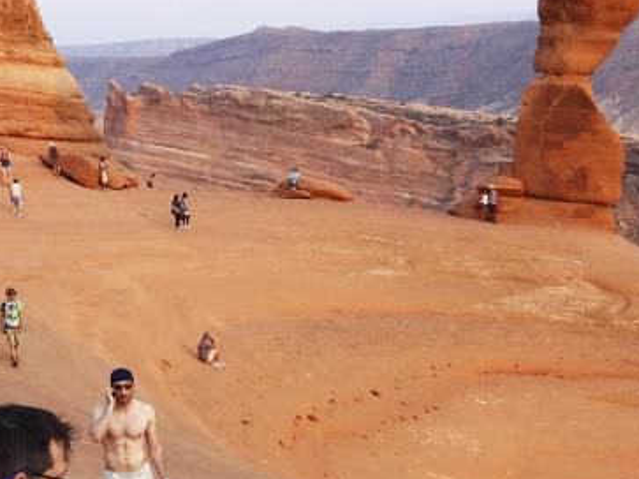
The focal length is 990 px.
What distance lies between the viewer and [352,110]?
2150 inches

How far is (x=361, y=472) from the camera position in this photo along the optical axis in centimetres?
1499

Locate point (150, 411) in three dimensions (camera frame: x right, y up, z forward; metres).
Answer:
(-1.15, -1.16, 6.55)

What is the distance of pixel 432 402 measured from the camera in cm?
1772

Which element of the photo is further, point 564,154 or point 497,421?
point 564,154

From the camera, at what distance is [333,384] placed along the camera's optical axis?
17204mm

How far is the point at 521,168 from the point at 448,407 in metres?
11.8

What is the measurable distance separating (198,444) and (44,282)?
7063 mm

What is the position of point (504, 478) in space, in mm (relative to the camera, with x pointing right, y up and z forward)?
(2921, -3816, 15831)

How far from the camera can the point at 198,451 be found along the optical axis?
1149 centimetres

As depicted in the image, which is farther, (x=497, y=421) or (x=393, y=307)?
(x=393, y=307)

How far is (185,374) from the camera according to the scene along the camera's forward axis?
53.7 feet

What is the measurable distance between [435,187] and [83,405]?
136 feet

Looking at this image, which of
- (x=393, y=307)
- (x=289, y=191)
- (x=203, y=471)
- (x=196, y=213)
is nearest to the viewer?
(x=203, y=471)

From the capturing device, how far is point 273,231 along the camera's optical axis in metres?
23.5

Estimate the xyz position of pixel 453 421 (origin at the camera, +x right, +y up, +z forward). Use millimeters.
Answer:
(2279, -3157, 17124)

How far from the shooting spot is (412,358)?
18654mm

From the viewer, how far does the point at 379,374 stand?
17.9 meters

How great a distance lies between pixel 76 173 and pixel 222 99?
29.2m

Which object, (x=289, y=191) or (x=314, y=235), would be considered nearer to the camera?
(x=314, y=235)

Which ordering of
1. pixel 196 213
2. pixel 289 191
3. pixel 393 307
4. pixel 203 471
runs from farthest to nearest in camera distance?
1. pixel 289 191
2. pixel 196 213
3. pixel 393 307
4. pixel 203 471

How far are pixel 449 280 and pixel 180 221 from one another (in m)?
6.30

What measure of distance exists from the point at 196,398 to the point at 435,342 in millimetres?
5679
